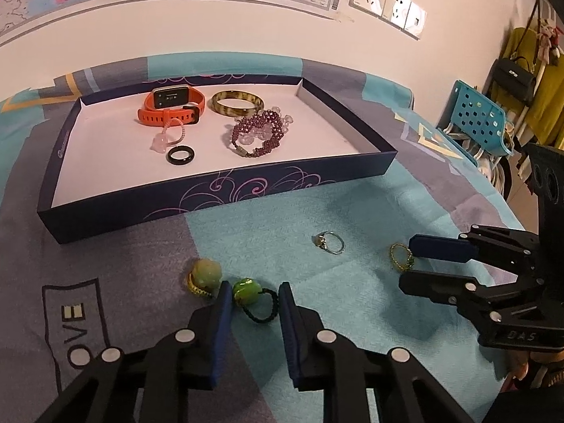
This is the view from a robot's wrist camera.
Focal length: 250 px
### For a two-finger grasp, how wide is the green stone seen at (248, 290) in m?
0.015 m

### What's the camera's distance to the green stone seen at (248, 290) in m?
0.121 m

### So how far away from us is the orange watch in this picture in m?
0.201 m

